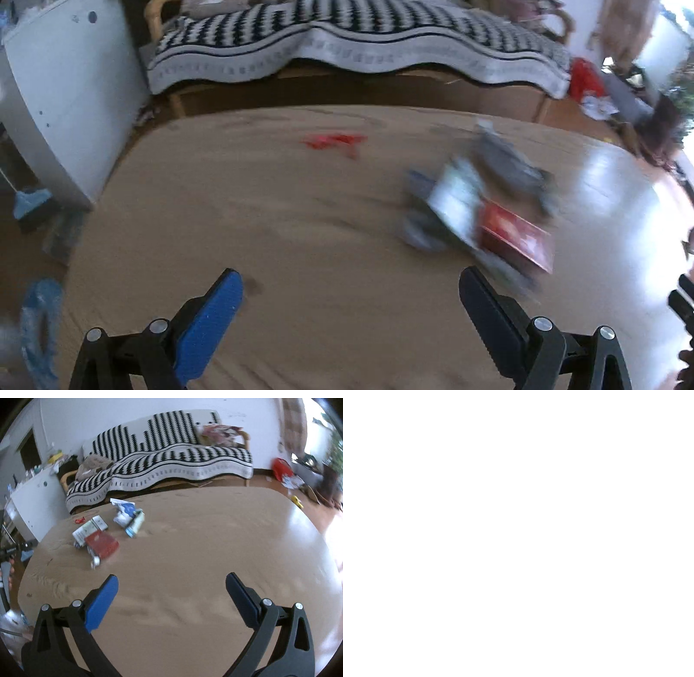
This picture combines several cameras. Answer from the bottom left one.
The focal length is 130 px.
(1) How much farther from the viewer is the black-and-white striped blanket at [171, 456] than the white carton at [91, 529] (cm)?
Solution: 46.5 cm.
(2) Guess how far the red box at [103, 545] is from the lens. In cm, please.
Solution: 27.9 cm.
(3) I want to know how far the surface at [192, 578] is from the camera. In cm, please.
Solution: 21.5 cm.
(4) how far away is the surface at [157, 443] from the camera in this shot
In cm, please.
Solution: 107.4 cm.
